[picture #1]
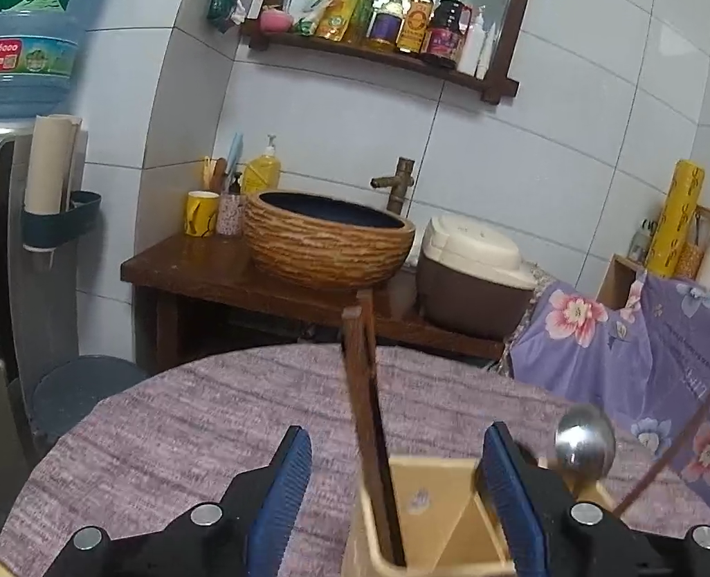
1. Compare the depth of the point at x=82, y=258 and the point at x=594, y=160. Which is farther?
The point at x=594, y=160 is further away.
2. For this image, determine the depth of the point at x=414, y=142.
Around 113.3cm.
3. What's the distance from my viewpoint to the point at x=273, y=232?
It's roughly 80.5cm from the lens.
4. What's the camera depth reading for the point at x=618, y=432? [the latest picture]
51.7cm or so.
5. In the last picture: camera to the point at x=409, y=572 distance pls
Maybe 13.7cm.
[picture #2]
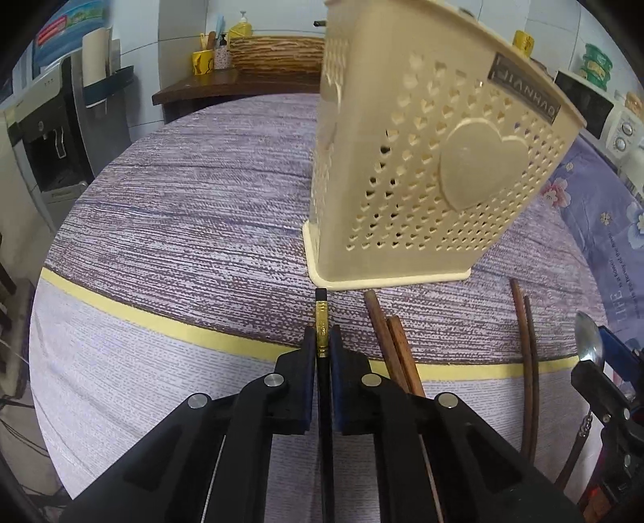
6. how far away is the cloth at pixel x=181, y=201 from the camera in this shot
18.4cm from the camera.
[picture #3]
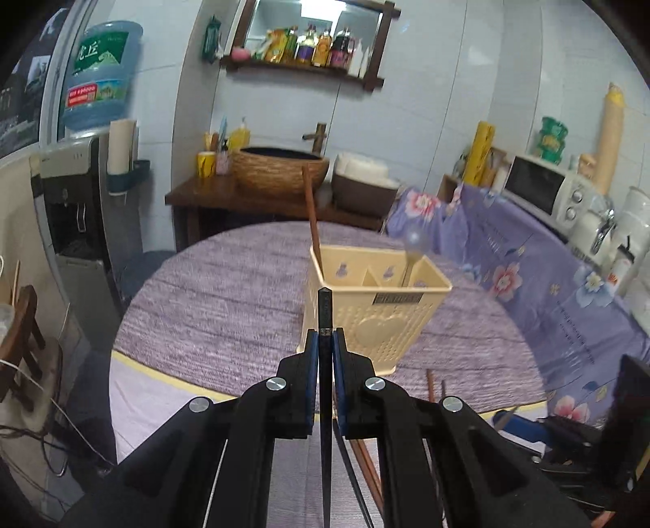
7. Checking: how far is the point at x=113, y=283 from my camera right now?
It's roughly 65.4cm from the lens.
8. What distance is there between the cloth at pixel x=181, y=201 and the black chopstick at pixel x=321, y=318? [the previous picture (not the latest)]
roughly 15.8cm
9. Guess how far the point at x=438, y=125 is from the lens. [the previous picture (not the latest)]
7.1cm from the camera.
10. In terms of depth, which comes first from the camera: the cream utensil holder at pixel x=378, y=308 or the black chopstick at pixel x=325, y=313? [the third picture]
The black chopstick, by the look of it.
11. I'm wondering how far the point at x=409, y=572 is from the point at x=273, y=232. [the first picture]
~72.4cm
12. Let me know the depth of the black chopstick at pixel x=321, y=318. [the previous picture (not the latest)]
Maybe 12.9cm.
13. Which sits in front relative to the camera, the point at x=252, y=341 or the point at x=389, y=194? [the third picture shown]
It looks like the point at x=252, y=341 is nearer.
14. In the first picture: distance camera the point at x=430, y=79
Looks like 107.4cm.
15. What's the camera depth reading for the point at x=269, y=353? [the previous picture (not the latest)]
Approximately 12.5cm.
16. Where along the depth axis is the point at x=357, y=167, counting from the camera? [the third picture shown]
The point at x=357, y=167 sits about 74.4cm away.
